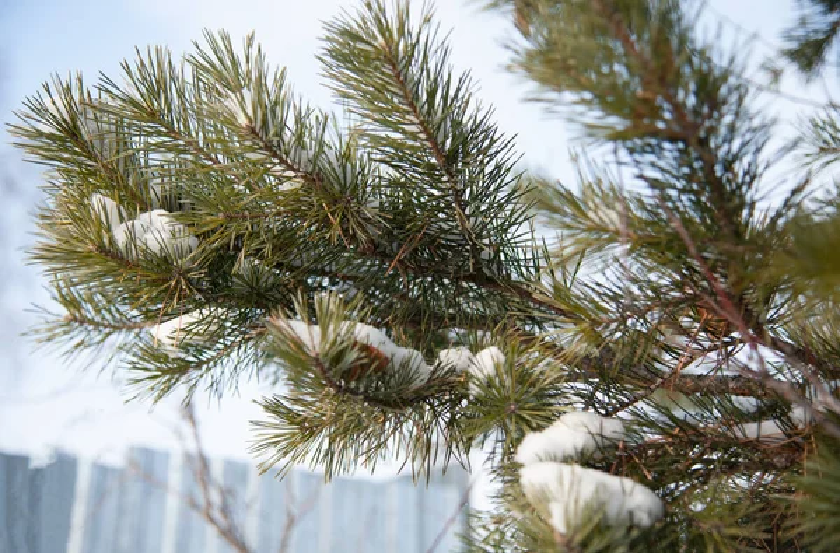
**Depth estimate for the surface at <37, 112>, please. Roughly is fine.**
That's 93 centimeters.

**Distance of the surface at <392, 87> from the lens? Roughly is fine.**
Maybe 84 centimeters.

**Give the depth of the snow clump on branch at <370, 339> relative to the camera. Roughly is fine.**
78 centimeters from the camera.

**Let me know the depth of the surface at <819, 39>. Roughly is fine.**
Around 99 centimeters.

